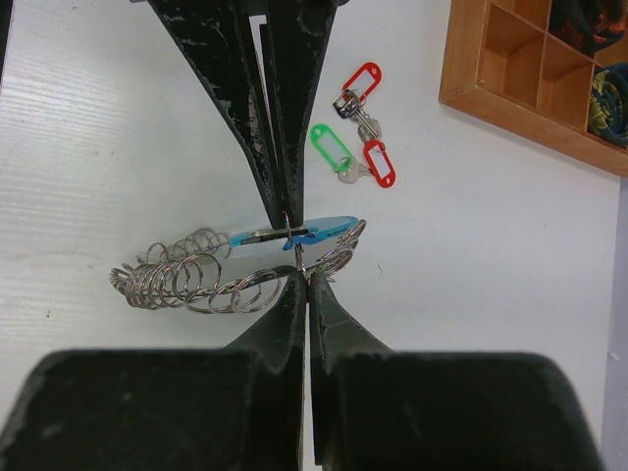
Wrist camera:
Estimate the distance between the camera and the spot at (510, 164). Answer in millimeters. Roughly is fine. Don't use digits. Four hundred thirty-nine millimetres
Estimate the distance between the camera and the spot at (89, 346). Answer in millimeters. Roughly is fine. Don't use digits. Two hundred sixty-five millimetres
Estimate the distance between the camera and the spot at (331, 348). Answer in millimeters. Roughly is fine. Don't use digits. Seventy-seven millimetres
Estimate the distance between the camera and the spot at (584, 247). Answer in millimeters. Roughly is fine. Don't use digits. Four hundred ninety-nine millimetres
Estimate the distance between the camera and the spot at (397, 217). Answer in millimeters. Roughly is fine. Don't use digits. Three hundred seventy-three millimetres
Estimate the distance between the camera and the spot at (71, 330). Answer in millimeters. Roughly is fine. Don't use digits. Two hundred sixty millimetres
